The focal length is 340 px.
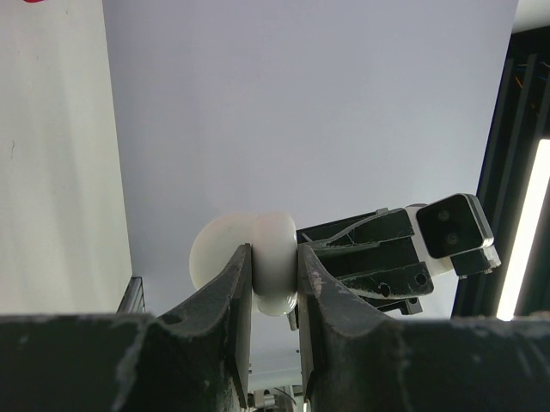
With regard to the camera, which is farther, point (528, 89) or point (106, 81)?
point (528, 89)

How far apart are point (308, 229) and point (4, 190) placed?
0.25 meters

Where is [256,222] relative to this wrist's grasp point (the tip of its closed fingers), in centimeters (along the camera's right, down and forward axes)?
(-0.8, -1.2, -0.4)

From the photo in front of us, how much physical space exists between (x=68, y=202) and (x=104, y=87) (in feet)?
0.87

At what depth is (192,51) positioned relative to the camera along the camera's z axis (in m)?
0.68

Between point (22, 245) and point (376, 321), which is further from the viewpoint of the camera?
point (22, 245)

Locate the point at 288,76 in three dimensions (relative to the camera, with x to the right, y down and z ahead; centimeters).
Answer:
(1.7, -28.3, 73.6)

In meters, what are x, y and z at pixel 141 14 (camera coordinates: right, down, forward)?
(-0.268, -0.369, 0.639)

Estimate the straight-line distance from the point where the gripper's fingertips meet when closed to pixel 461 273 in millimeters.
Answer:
174

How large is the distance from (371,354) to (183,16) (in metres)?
0.76

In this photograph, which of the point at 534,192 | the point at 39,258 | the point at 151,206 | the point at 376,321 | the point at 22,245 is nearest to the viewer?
the point at 376,321

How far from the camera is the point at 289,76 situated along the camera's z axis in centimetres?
73.7

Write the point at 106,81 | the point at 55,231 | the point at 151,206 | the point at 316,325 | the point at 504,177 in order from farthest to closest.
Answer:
the point at 504,177 → the point at 151,206 → the point at 106,81 → the point at 55,231 → the point at 316,325

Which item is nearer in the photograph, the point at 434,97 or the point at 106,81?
the point at 106,81

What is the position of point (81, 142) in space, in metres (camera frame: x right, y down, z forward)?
(-0.268, -0.084, 0.447)

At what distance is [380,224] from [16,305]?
0.996 feet

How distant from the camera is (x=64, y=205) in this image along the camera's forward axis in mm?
382

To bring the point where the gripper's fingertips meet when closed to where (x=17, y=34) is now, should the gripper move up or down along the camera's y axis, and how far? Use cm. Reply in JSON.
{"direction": "up", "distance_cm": 17.3}

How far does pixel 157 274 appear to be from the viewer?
2.643 feet

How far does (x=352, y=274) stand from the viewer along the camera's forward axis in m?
0.21

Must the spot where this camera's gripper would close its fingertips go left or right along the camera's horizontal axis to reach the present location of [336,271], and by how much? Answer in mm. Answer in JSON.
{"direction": "right", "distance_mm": 39}

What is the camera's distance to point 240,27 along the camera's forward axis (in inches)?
27.00

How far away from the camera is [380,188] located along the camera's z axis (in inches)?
34.33

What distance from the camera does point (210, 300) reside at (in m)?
0.09

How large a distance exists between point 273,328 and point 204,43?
700 mm

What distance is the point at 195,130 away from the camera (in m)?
0.72

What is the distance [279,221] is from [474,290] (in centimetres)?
246.7
